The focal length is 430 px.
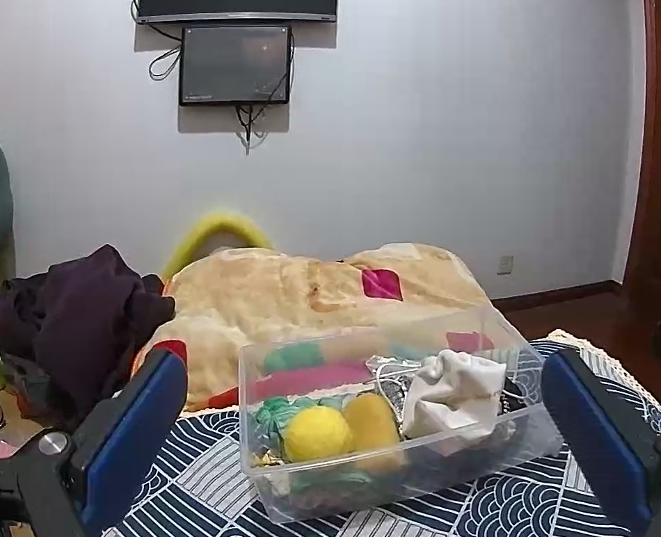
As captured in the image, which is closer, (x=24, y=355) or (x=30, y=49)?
(x=24, y=355)

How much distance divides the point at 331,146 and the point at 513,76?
2.928 feet

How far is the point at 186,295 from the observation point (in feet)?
2.753

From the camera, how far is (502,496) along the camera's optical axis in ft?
0.936

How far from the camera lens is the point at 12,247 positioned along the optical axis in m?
1.409

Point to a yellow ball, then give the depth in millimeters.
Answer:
(316,433), 273 millimeters

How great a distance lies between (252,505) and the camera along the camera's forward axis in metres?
0.302

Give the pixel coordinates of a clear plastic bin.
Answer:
(296,492)

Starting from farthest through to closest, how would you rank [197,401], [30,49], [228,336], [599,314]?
[599,314] > [30,49] > [228,336] > [197,401]

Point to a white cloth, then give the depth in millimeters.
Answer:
(456,395), 309 millimeters

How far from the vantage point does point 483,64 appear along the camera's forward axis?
1.594m

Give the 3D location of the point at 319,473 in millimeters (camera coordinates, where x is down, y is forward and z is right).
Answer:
(137, 263, -9)

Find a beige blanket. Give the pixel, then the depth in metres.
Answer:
[309,291], 0.853 metres

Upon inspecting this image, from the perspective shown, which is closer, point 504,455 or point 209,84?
point 504,455

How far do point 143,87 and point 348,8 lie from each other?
0.828m

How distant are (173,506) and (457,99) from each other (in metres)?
1.735

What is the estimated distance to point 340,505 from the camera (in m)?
0.284

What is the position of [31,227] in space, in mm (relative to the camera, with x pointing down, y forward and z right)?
(-134, 1420, -1216)

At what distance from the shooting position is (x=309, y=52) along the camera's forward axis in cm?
144.5

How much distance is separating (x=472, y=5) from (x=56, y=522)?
1949 mm

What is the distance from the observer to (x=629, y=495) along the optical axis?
6.2 centimetres
